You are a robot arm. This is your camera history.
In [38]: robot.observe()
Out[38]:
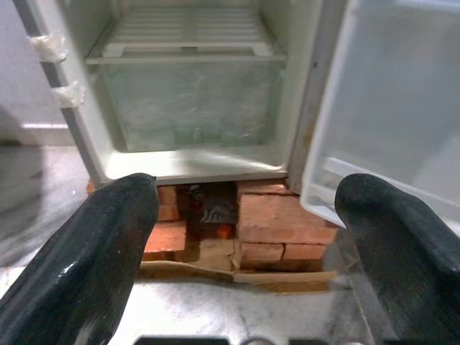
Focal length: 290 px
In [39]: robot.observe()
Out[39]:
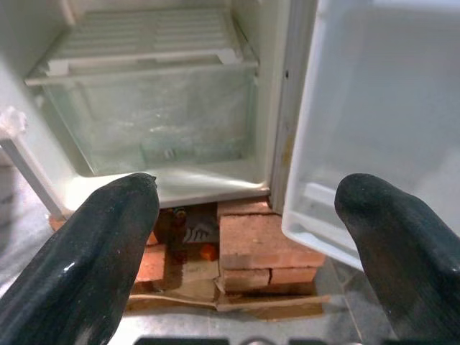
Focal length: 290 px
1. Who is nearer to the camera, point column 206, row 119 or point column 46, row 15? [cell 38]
Point column 46, row 15.
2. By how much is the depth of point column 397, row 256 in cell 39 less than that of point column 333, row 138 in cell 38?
369 millimeters.
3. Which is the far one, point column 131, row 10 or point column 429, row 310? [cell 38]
Point column 131, row 10.
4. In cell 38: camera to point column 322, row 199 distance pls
508 millimeters.
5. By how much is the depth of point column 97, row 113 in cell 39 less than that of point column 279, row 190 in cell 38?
164 millimeters.
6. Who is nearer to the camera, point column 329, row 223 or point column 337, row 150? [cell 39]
Point column 337, row 150.
